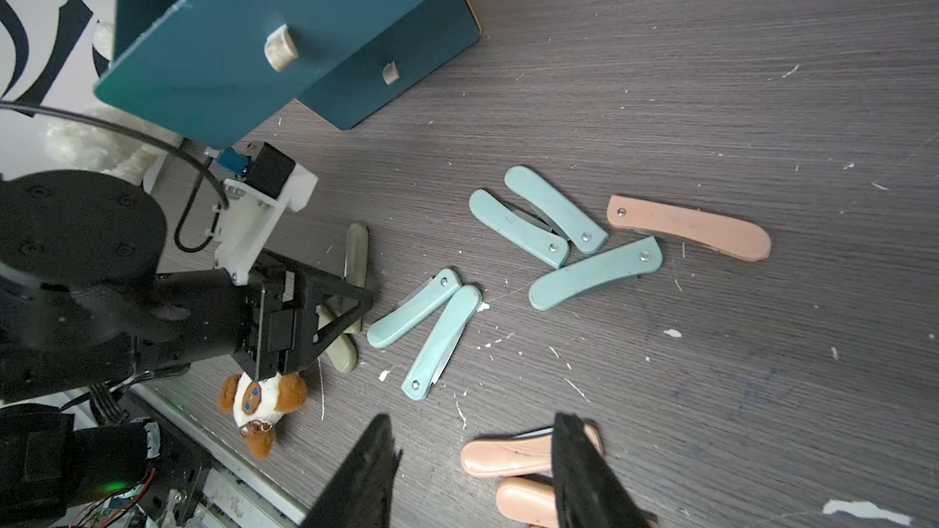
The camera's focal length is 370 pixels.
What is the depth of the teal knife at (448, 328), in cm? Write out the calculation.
Physical span ≈ 10.0 cm
Edges: (410, 398), (473, 286)
Span in pixels = sqrt((473 - 410)^2 + (398 - 286)^2) = 129 px
Distance = focal length * physical span / span in pixels = 370 * 10.0 / 129 = 28.7 cm
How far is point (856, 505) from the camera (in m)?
0.189
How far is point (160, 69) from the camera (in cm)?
19.3
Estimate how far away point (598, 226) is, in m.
0.277
